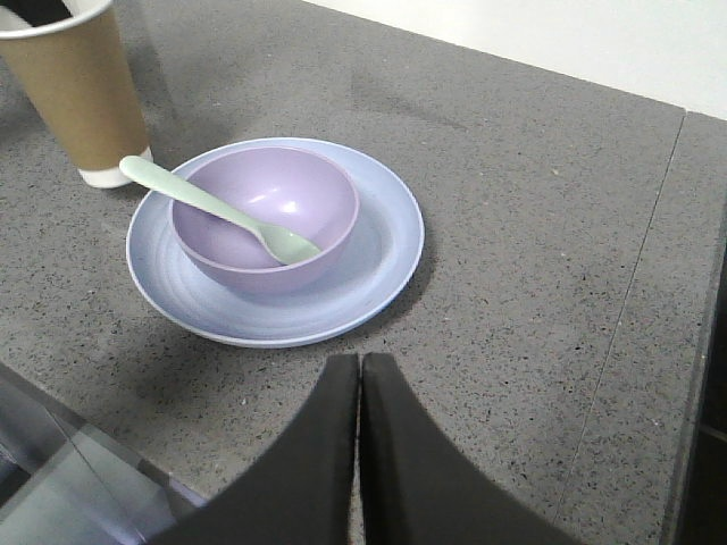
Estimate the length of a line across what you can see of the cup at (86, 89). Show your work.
Physical size ~ 6.9 cm
Endpoints: (33, 103), (131, 78)
Apparent size = sqrt((131 - 33)**2 + (103 - 78)**2) = 101 px
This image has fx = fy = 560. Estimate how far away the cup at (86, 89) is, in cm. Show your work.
Depth = focal length * physical size / apparent size = 560 * 6.9 / 101 = 38.3 cm
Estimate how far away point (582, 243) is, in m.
0.461
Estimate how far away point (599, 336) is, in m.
0.395
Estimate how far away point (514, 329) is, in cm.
39.7
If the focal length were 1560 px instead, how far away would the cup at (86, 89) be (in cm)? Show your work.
Depth = focal length * physical size / apparent size = 1560 * 6.9 / 101 = 106.6 cm
